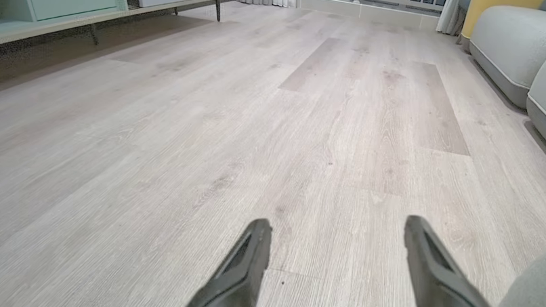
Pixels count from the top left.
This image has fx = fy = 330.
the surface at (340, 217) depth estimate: 74.0cm
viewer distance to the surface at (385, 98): 143.7cm
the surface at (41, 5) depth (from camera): 131.0cm
